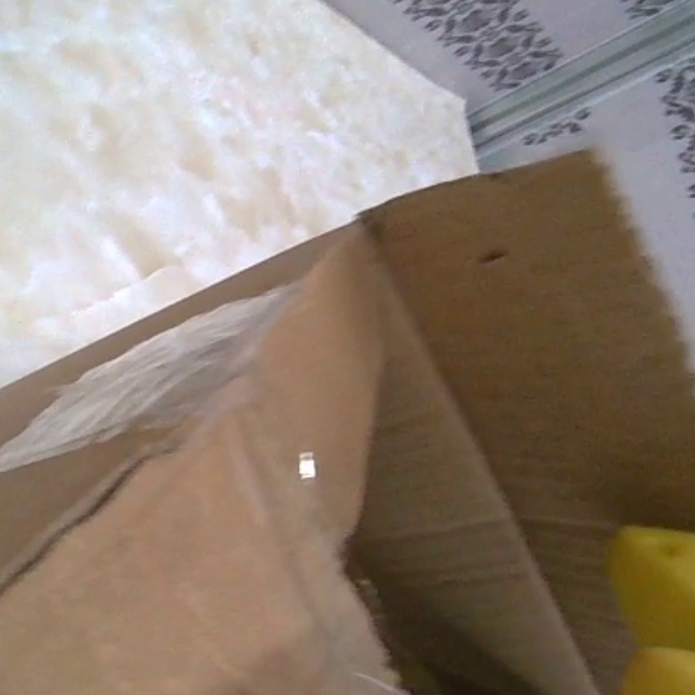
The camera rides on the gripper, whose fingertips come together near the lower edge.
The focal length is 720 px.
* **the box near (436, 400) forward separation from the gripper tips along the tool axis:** 9.1 cm
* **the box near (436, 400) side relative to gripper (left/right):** right
